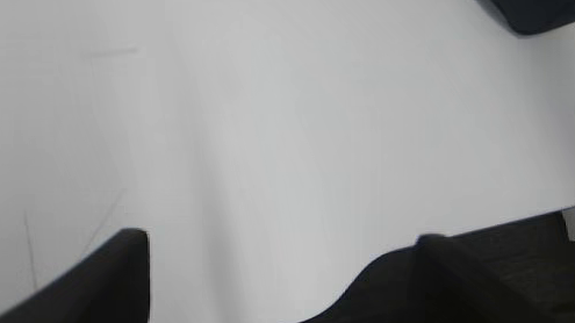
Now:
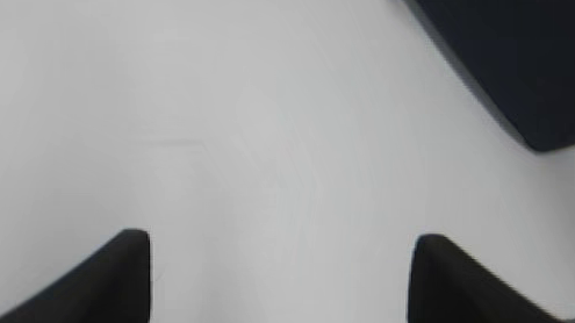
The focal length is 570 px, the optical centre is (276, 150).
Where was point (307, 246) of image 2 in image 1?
[276, 162]
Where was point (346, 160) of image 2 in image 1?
[315, 61]
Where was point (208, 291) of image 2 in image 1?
[172, 218]
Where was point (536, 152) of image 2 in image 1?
[520, 36]
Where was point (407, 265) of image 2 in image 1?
[382, 173]
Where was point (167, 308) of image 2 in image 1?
hidden
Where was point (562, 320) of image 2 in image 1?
[541, 216]
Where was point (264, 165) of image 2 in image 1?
[223, 73]
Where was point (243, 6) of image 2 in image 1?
out of view
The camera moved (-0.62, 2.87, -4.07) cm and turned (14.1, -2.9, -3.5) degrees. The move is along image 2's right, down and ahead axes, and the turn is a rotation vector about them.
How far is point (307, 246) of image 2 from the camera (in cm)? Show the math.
In image 1: (276, 162)
Lens distortion: small
Corrected for the turn = (276, 162) rotated by (-14.1, 2.9, 3.5) degrees = (300, 307)
Disparity in y = 307 - 246 = 61 px
Pixels from centre = 307 - 150 = 157 px
Depth = (focal length × move down - pixels from centre × move ahead) / disparity = (570 × 2.87 - 157 × (-4.07)) / 61 = (1635.9 - (-638.99)) / 61 = 2274.89 / 61 = 37.3 cm
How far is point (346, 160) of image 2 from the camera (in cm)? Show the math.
In image 1: (315, 61)
Lens distortion: small
Corrected for the turn = (315, 61) rotated by (-14.1, 2.9, 3.5) degrees = (345, 205)
Disparity in y = 205 - 160 = 45 px
Pixels from centre = 205 - 150 = 55 px
Depth = (focal length × move down - pixels from centre × move ahead) / disparity = (570 × 2.87 - 55 × (-4.07)) / 45 = (1635.9 - (-223.85)) / 45 = 1859.75 / 45 = 41.3 cm
